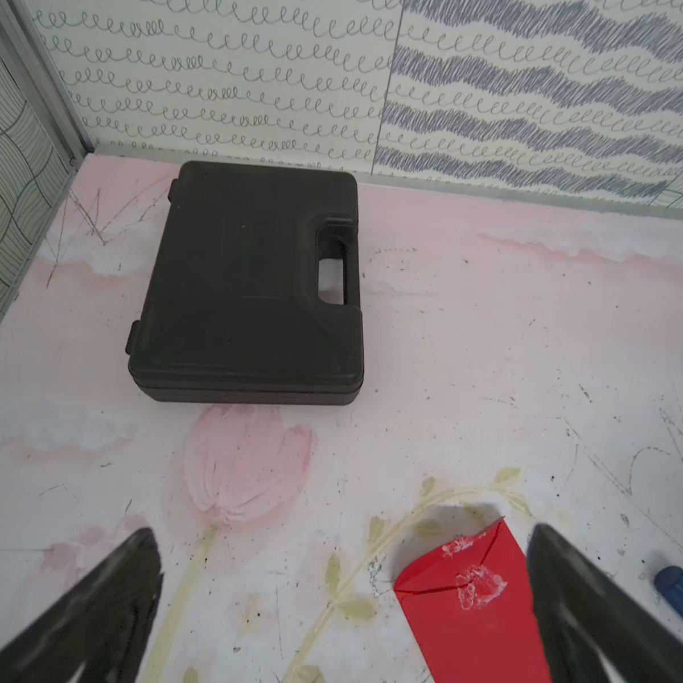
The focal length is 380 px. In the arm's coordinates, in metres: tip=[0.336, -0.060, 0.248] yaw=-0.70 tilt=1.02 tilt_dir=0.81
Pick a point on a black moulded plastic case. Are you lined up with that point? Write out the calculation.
Black moulded plastic case: pixel (238, 335)
Going straight down, the gripper lands at: (314, 572)
Gap right in the image ≈ -0.068 m
Gap up in the image ≈ 0.154 m
Image right, in the arm's axes = (cos(yaw), sin(yaw)) = (cos(-0.70), sin(-0.70)) = (0.765, -0.644)
Image up, in the arm's axes = (-sin(yaw), cos(yaw)) = (0.644, 0.765)
Move = gap right × image right + gap up × image up = -0.068 × (0.765, -0.644) + 0.154 × (0.644, 0.765) = (0.047, 0.162) m
New position = tip + move = (0.336, -0.060) + (0.047, 0.162) = (0.383, 0.102) m
Length of the move = √(0.047² + 0.162²) = 0.169 m
Lined up (within 0.02 m)? 0.169 ≥ 0.02, so no
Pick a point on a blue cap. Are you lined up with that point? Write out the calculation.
Blue cap: pixel (675, 584)
Going straight down, the gripper lands at: (314, 572)
Gap right in the image ≈ 0.282 m
Gap up in the image ≈ -0.009 m
Image right, in the arm's axes = (cos(yaw), sin(yaw)) = (cos(-0.70), sin(-0.70)) = (0.765, -0.644)
Image up, in the arm's axes = (-sin(yaw), cos(yaw)) = (0.644, 0.765)
Move = gap right × image right + gap up × image up = 0.282 × (0.765, -0.644) + (-0.009) × (0.644, 0.765) = (0.210, -0.188) m
New position = tip + move = (0.336, -0.060) + (0.210, -0.188) = (0.546, -0.248) m
Length of the move = √(0.210² + (-0.188)²) = 0.282 m
Lined up (within 0.02 m)? 0.282 ≥ 0.02, so no
